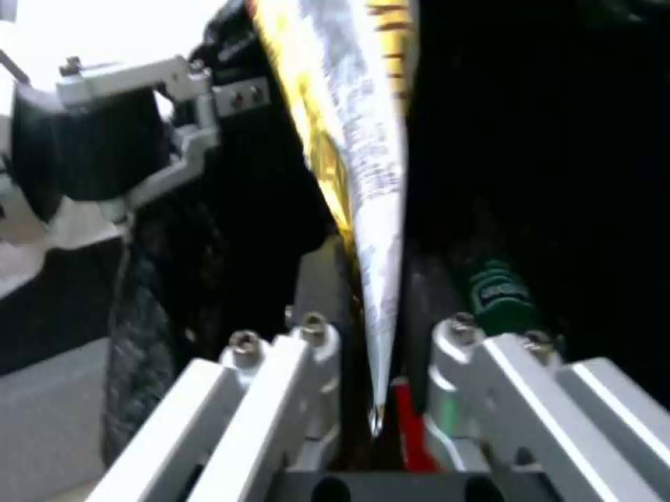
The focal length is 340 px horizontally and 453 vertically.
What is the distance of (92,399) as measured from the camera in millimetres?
531

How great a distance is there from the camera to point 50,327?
505 mm

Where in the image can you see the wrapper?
[363, 175]

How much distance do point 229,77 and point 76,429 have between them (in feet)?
1.90

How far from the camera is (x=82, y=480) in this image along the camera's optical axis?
1.798 ft

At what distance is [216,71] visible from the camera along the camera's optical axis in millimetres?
174

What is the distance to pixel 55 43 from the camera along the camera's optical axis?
369 millimetres

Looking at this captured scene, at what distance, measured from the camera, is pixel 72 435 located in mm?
539

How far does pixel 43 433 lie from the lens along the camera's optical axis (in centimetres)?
52.2

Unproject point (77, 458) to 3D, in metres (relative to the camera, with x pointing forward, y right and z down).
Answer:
(0.552, -0.421, 0.250)

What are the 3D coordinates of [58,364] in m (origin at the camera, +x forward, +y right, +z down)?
(0.517, -0.424, 0.127)

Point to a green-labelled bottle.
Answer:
(500, 293)

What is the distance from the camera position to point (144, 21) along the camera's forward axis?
0.38 metres
